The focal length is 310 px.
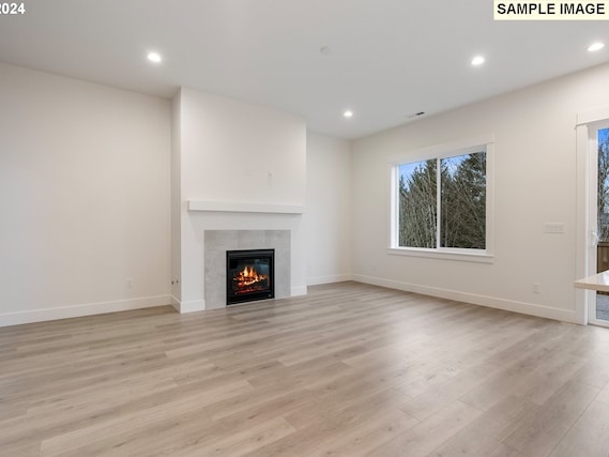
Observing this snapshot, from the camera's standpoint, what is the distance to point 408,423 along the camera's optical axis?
174 centimetres

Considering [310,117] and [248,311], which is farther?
[310,117]

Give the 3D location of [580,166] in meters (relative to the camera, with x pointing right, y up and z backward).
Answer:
(3.17, 0.71, -3.38)

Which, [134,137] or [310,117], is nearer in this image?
[134,137]

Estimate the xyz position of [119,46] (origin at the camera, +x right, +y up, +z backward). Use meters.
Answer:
(-1.86, 1.84, -3.22)

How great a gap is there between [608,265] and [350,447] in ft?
12.3

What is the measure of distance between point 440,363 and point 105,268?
4097 mm

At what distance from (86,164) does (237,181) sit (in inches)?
72.9

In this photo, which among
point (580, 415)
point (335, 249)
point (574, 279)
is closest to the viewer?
point (580, 415)

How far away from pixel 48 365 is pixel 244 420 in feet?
6.17

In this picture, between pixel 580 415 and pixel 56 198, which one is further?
pixel 56 198

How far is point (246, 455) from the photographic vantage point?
1.53m

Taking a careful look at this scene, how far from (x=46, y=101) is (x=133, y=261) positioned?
2.15 metres

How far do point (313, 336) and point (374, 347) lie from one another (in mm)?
638

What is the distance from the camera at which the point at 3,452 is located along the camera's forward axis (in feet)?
5.27

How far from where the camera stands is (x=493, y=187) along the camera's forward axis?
421 cm

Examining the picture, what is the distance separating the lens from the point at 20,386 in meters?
2.25

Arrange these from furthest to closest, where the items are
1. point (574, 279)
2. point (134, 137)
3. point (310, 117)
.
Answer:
point (310, 117) > point (134, 137) > point (574, 279)

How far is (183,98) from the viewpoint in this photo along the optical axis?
413cm

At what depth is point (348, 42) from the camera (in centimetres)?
305

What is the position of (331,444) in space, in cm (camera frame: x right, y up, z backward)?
(14, -111, -158)

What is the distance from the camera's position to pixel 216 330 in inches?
134

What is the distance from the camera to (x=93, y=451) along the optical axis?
5.24 feet
